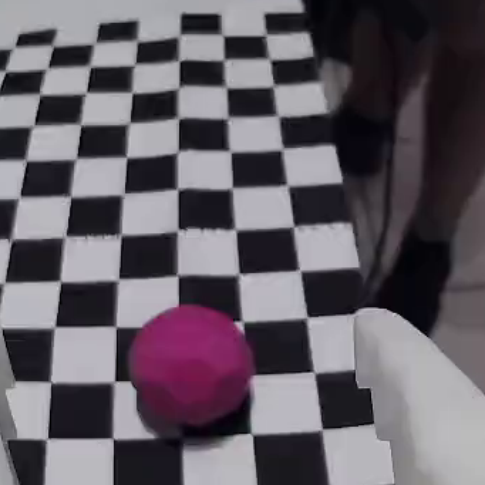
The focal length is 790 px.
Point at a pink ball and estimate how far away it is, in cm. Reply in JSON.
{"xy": [191, 357], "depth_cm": 19.5}
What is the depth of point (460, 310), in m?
0.97
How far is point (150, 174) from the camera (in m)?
0.29
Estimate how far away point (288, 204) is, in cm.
27.9
